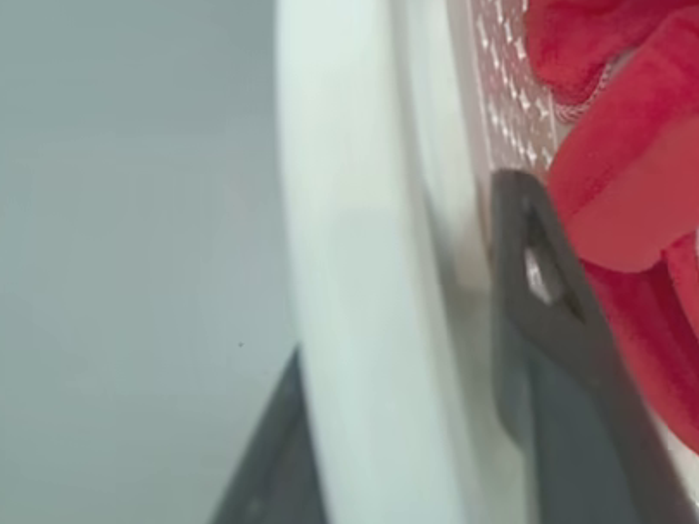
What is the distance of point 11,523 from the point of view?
25.7 centimetres

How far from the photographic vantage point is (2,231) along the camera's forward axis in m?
0.257

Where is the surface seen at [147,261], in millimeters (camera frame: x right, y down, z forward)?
(-56, -1, 248)

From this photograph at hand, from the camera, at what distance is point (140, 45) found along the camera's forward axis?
0.248 m

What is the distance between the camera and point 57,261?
254 mm

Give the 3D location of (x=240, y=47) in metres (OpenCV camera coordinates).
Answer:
(-0.031, -0.062, 0.242)

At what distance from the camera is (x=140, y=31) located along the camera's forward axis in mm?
248

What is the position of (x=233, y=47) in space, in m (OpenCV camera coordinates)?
(-0.033, -0.062, 0.242)

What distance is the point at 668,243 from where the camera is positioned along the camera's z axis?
13.3 centimetres

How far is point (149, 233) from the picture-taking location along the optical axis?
248 mm

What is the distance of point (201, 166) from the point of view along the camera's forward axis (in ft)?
0.803

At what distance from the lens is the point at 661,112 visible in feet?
0.440
